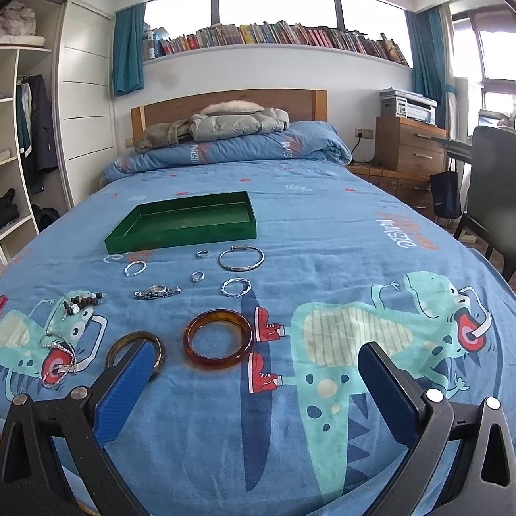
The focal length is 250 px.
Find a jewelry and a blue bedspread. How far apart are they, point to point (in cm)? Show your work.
Jewelry: pixel (212, 316), depth ≈ 27.6 cm
Blue bedspread: pixel (283, 432), depth ≈ 17.2 cm
Offset across the image ≈ 11.1 cm
Depth offset = 27.6 − 17.2 = 10.4 cm
Distance = √(offset across the image² + depth offset²) = √(11.1² + 10.4²) = 15.2 cm
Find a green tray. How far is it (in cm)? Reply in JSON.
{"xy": [228, 215], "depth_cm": 55.1}
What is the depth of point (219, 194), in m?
0.604
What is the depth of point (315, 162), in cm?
129.5
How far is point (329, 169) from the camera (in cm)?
113.9
